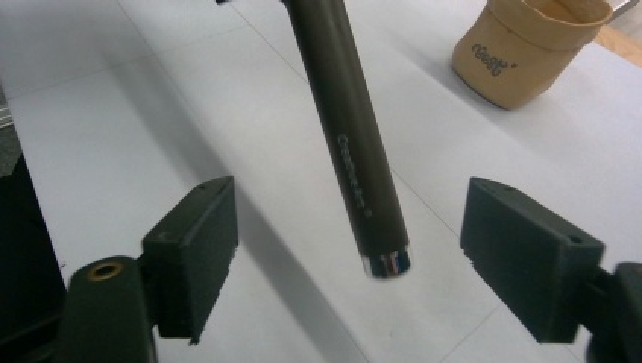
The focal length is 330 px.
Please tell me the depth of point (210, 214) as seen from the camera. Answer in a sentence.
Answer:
Along the camera's viewing axis, point (210, 214) is 0.082 m out.
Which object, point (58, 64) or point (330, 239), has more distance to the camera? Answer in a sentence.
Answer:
Comparing point (58, 64) with point (330, 239), the object at greater depth is point (58, 64).
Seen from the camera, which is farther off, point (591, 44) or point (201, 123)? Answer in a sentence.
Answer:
In terms of distance to the camera, between point (591, 44) and point (201, 123) the larger belongs to point (591, 44).
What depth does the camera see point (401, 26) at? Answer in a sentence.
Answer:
From the look of it, point (401, 26) is 0.334 m from the camera.
